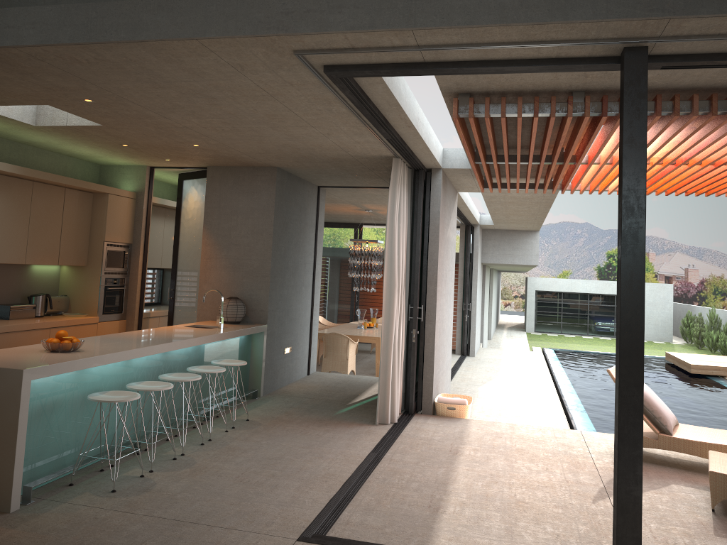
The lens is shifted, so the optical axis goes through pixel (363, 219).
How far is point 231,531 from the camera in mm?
3877

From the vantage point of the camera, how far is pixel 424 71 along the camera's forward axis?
12.8 ft

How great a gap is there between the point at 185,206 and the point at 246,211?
50.9 inches

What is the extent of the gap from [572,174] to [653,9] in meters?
3.58

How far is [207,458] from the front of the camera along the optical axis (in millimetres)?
5322

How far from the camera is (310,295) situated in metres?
9.72

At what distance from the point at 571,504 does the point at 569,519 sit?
317mm

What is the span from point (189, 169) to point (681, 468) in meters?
6.86

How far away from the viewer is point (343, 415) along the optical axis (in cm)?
713

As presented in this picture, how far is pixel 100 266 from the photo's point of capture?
8.01 meters

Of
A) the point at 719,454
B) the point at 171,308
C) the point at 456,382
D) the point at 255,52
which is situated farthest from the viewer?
the point at 456,382

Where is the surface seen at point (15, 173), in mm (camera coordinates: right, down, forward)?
(-3643, -486, 6578)

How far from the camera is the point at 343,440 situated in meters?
6.09

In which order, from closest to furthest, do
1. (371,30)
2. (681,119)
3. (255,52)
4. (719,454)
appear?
(371,30) < (255,52) < (681,119) < (719,454)

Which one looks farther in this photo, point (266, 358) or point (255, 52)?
point (266, 358)

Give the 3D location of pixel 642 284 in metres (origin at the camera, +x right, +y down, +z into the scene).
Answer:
(1.48, 0.35, 3.33)

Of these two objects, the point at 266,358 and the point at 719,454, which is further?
the point at 266,358

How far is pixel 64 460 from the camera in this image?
4697mm

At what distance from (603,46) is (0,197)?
6139 millimetres

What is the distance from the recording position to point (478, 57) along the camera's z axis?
3742 millimetres

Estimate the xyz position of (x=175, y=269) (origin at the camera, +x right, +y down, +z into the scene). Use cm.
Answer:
(-271, 71, 904)

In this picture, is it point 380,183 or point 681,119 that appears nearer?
point 681,119

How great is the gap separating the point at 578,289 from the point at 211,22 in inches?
1192
